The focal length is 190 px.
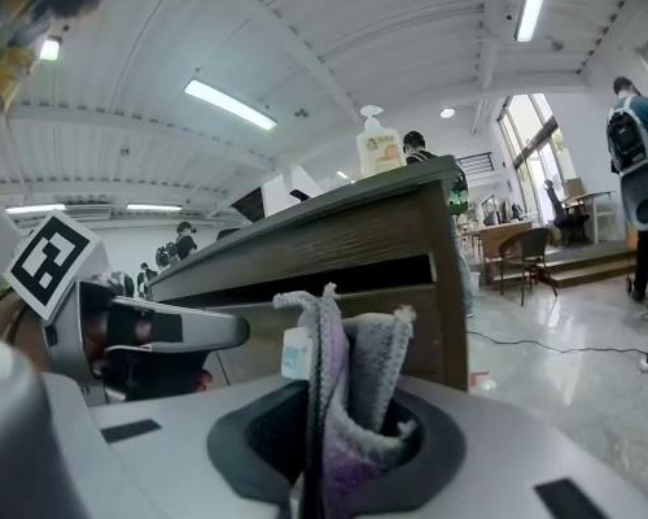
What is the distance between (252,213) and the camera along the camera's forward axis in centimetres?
477.6

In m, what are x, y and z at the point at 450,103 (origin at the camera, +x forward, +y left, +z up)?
(2.013, -1.695, 2.214)

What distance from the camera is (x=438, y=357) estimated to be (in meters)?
0.128

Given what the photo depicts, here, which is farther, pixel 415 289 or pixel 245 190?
pixel 245 190

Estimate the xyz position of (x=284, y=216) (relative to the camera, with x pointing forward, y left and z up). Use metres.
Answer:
(0.179, 0.037, 0.040)

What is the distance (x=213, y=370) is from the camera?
0.327 meters

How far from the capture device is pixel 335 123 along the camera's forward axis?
283.6 cm

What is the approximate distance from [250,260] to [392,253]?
15.8 centimetres

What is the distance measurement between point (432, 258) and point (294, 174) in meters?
3.737

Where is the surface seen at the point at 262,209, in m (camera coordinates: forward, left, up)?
(4.604, 1.485, 1.206)

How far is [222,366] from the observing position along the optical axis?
0.305 m

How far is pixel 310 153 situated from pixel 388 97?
150.4 cm

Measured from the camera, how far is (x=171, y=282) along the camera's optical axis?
37.2 centimetres

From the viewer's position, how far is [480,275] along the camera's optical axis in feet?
6.784

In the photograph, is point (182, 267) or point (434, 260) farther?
point (182, 267)

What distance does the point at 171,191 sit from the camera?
11.259ft

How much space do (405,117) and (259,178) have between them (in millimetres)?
2888

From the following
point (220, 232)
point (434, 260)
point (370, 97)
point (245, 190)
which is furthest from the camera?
point (245, 190)

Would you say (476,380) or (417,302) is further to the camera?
(476,380)

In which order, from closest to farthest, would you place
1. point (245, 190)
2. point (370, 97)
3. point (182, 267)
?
point (182, 267)
point (370, 97)
point (245, 190)

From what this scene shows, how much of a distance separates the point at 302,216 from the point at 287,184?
140.97 inches

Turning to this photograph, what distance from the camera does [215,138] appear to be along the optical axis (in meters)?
2.575

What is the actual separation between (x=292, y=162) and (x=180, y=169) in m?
2.050
